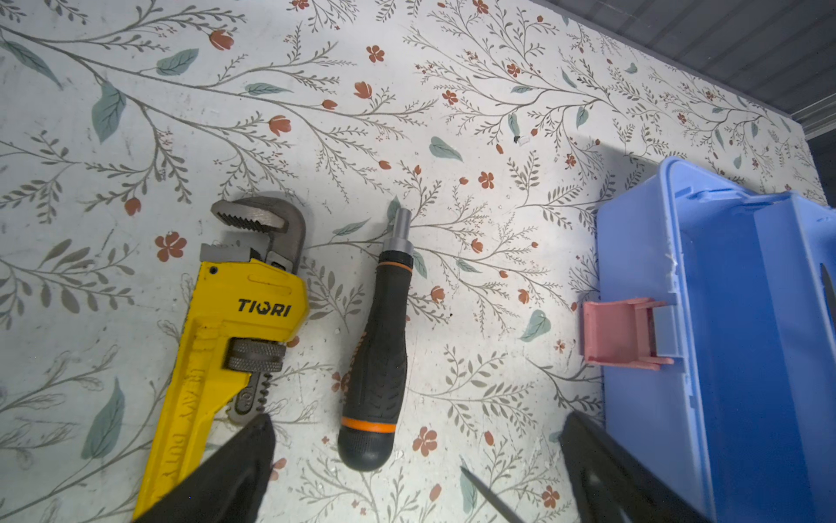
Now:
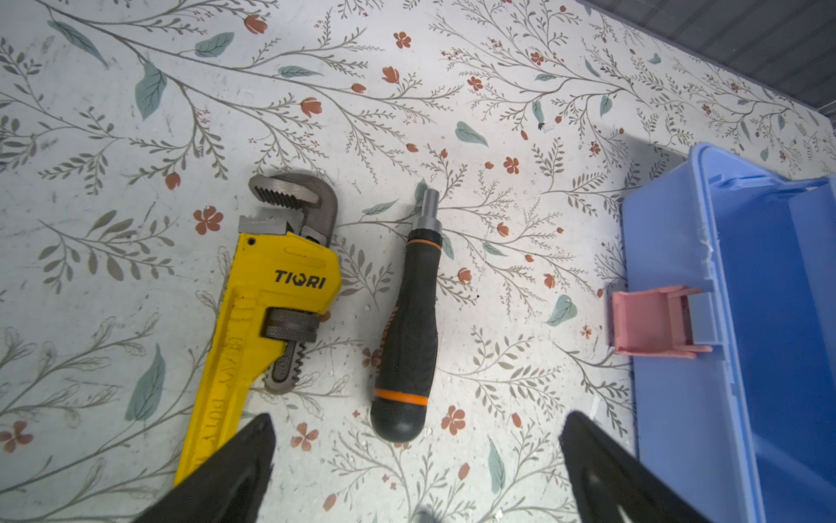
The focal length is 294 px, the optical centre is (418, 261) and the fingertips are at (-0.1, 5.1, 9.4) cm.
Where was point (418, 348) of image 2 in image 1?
[385, 375]
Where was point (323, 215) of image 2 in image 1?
[289, 239]
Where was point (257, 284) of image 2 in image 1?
[220, 314]
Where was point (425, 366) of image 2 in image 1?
[392, 393]
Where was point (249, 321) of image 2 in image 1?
[212, 352]
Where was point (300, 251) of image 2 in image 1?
[264, 279]
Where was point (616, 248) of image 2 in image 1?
[591, 261]
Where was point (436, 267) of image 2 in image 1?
[407, 288]
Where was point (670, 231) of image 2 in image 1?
[640, 244]
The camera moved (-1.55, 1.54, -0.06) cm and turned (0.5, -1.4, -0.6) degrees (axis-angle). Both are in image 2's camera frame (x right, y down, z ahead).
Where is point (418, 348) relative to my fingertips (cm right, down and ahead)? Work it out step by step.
Same point in image 1: (385, 375)
Lens distortion: small
Corrected for the turn = (385, 375) rotated by (-0.5, 1.4, 0.6) degrees = (391, 377)
Shift in y = 377 − 348 = 29 px
Pixels from centre = 377 − 261 = 116 px
Depth = (focal length × move down − pixels from centre × move ahead) ÷ shift = (294 × 1.54 − 116 × (-0.06)) ÷ 29 = (452.76 − (-6.96)) ÷ 29 = 459.72 ÷ 29 = 15.9 cm
Right of the camera ≈ 0.0 cm
Down from the camera ≈ 4.4 cm
Offset = (right, down, depth) − fingertips = (0.0, 4.4, 15.9) − (-0.1, 5.1, 9.4) = (0.1, -0.7, 6.5) cm
Between the fingers? no
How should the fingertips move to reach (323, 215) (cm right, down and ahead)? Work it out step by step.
Same point in image 1: (289, 239)
Lens distortion: small
Corrected for the turn = (289, 239) rotated by (-0.5, 1.4, 0.6) degrees = (298, 240)
Shift in x = 298 − 323 = -25 px
Pixels from centre = 298 − 418 = -120 px
Depth = (focal length × move right − pixels from centre × move ahead) ÷ shift = (294 × (-1.55) − (-120) × (-0.06)) ÷ (-25) = (-455.7 − 7.2) ÷ (-25) = -462.9 ÷ (-25) = 18.5 cm
Right of the camera ≈ -6.0 cm
Down from the camera ≈ -2.7 cm
Offset = (right, down, depth) − fingertips = (-6.0, -2.7, 18.5) − (-0.1, 5.1, 9.4) = (-5.9, -7.8, 9.1) cm
Between the fingers? no
